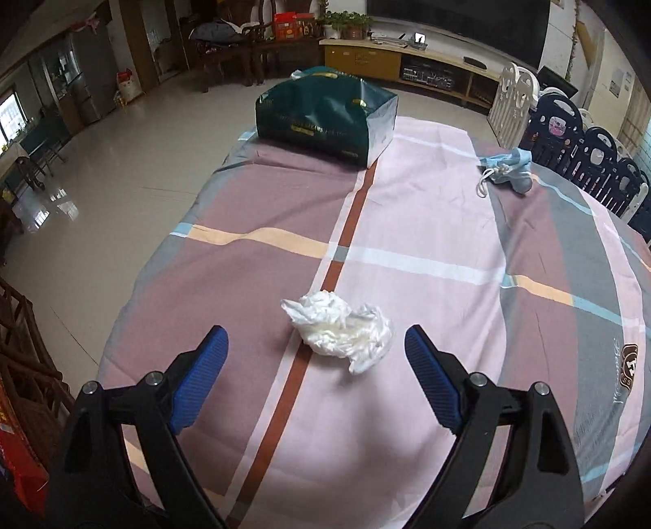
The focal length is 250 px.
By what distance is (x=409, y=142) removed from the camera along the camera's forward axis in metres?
0.29

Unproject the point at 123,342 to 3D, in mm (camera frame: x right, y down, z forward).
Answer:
(-159, 67, 155)

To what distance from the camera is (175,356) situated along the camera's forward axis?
0.15 metres

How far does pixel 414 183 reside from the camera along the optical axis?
0.792ft

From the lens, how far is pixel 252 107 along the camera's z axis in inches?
60.73

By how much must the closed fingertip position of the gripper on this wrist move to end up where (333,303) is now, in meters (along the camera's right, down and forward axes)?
(0.011, -0.011, 0.011)

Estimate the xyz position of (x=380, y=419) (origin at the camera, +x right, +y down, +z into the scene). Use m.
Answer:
(0.041, 0.098, 0.129)

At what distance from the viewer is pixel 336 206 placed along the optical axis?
0.23m

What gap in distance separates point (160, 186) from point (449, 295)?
1.39 m

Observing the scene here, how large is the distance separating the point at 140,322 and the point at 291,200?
0.17 meters

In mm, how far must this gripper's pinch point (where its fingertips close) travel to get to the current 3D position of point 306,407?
56

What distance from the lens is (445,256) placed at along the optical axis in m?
0.19

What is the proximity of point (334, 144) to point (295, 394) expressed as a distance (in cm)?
23.8

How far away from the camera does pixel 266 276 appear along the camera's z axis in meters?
0.19

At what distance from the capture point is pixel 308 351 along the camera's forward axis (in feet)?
0.52

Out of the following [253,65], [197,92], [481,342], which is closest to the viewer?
[481,342]

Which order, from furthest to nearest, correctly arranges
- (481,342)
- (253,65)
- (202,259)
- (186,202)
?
(253,65) > (186,202) > (202,259) > (481,342)

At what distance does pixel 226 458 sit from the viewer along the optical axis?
11.6 centimetres

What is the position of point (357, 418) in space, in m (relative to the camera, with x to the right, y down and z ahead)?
(0.026, 0.097, 0.131)

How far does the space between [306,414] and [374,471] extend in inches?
2.32

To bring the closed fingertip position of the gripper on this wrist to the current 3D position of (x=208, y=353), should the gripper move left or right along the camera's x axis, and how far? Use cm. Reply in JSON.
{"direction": "left", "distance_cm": 4.3}

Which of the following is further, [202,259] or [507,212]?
[507,212]

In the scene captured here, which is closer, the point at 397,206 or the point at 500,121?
the point at 397,206

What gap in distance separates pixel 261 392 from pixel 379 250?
13.9 cm

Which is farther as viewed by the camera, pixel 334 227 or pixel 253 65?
pixel 253 65

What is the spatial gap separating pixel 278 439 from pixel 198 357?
8.7 cm

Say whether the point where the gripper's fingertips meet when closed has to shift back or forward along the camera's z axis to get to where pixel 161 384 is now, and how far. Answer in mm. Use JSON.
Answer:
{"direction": "back", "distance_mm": 67}
